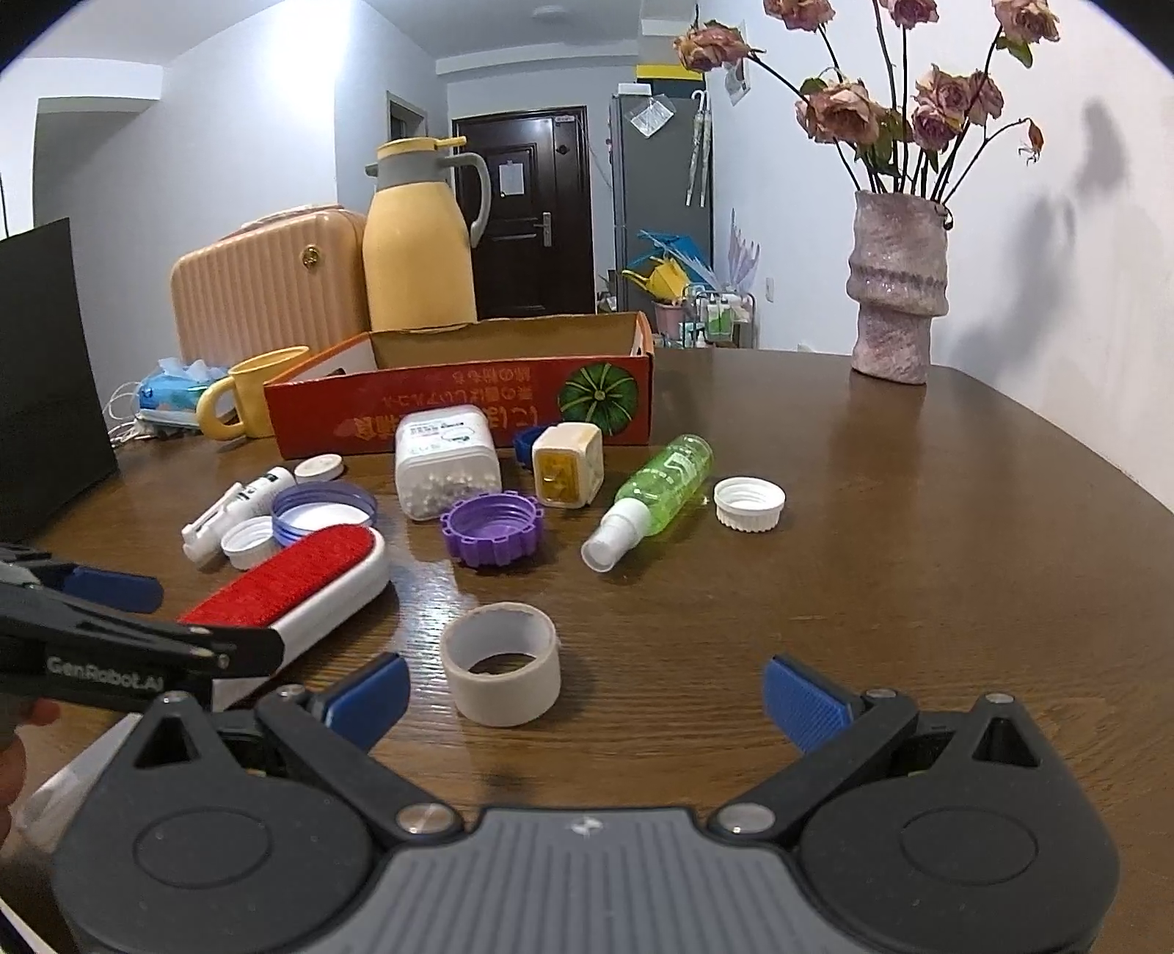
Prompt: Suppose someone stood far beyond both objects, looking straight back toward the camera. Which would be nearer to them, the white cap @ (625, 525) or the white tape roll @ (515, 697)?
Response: the white cap

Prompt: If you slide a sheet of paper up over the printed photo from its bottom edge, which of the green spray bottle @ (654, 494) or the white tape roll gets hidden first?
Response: the white tape roll

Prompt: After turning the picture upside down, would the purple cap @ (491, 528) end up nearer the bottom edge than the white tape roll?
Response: yes

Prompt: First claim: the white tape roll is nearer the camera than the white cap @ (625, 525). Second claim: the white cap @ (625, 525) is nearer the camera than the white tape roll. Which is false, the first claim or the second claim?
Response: the second claim

